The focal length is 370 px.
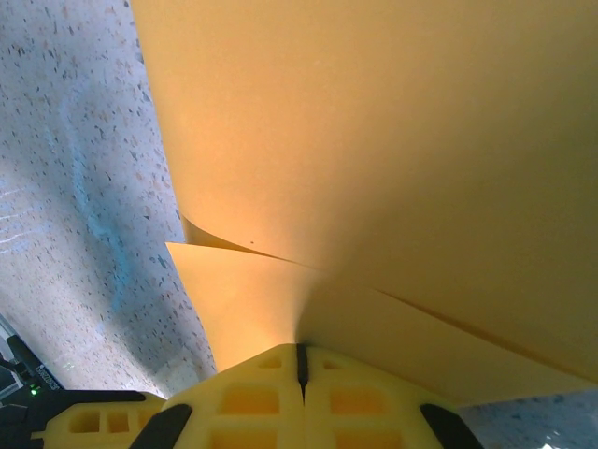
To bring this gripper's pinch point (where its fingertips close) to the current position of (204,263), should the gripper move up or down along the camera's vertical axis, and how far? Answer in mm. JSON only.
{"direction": "up", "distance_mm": 25}

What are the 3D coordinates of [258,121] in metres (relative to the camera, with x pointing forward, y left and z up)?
(0.072, 0.008, 0.021)

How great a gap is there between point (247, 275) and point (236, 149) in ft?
0.108

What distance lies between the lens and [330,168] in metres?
0.067

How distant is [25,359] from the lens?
1.360 ft

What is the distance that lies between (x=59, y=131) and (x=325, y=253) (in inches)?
4.69

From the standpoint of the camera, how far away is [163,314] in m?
0.140

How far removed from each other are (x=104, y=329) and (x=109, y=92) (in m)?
0.144

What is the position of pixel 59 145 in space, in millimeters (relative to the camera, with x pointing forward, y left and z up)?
(139, 93, 32)

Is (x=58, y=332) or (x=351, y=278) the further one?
(x=58, y=332)

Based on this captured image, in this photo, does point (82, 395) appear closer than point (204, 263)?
No

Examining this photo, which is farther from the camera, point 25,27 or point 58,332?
point 58,332

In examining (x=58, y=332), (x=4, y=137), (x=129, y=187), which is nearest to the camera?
(x=129, y=187)

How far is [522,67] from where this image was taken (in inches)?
1.74

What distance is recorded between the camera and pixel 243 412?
2.83 inches

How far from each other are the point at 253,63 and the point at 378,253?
42 mm

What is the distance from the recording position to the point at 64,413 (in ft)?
0.427

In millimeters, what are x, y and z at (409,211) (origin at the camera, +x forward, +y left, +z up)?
(61, -18, 3)

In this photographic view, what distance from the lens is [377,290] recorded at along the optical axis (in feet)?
0.231

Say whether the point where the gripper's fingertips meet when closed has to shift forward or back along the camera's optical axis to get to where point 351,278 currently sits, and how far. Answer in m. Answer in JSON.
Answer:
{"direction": "back", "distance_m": 0.020}

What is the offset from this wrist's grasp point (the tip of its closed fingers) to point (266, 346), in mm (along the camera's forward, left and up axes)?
(10, 11, 1)

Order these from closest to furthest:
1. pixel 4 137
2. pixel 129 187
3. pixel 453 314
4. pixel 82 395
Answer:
pixel 453 314 → pixel 129 187 → pixel 82 395 → pixel 4 137

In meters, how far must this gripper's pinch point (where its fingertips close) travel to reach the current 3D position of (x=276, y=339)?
0.011

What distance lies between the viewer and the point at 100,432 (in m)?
0.129

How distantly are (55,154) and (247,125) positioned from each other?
4.46 inches

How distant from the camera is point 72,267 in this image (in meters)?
0.191
